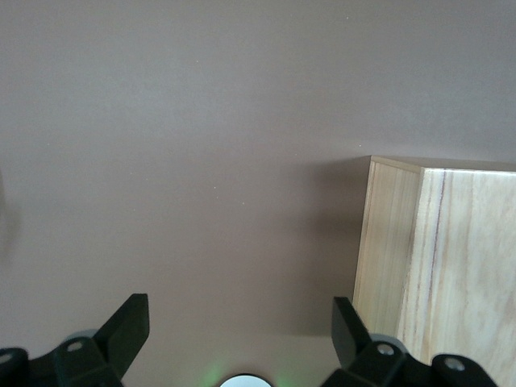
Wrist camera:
[request] How far must you still advance to be level with the block?
(1) 45.6 centimetres
(2) 16.9 centimetres
(3) 27.8 centimetres
(4) 10.3 centimetres
[reply] 3
[request] Left or right of the claw is the block?
(1) right
(2) left
[reply] 1
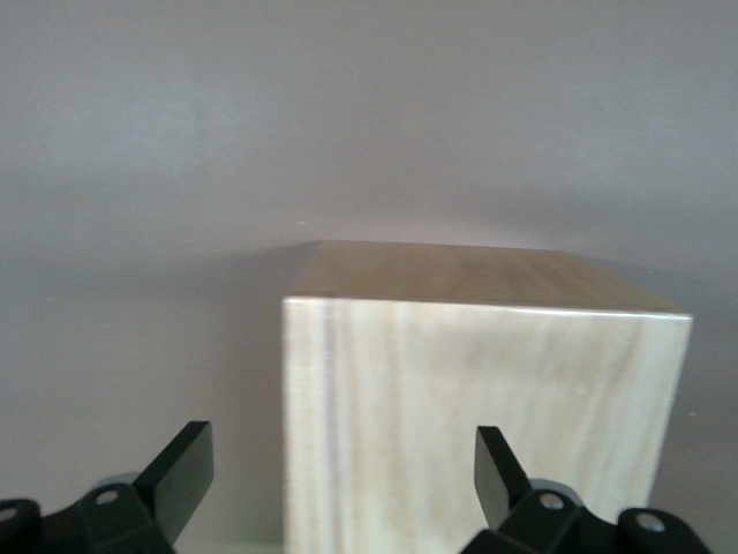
[request] How far must you still advance to be level with the block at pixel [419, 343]?
(1) 12.5 centimetres
(2) 8.2 centimetres
(3) 19.0 centimetres
(4) 5.4 centimetres
[reply] 1
[request] Left or right of the claw is the block?
(1) right
(2) left
[reply] 1
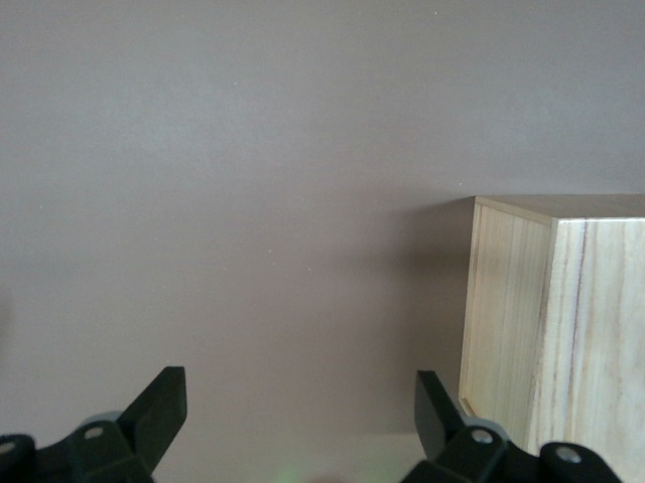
[request] How far must you still advance to be level with the block?
(1) 9.0 centimetres
(2) 39.7 centimetres
(3) 14.8 centimetres
(4) 24.2 centimetres
[reply] 4
[request] Left or right of the claw is the block?
(1) right
(2) left
[reply] 1
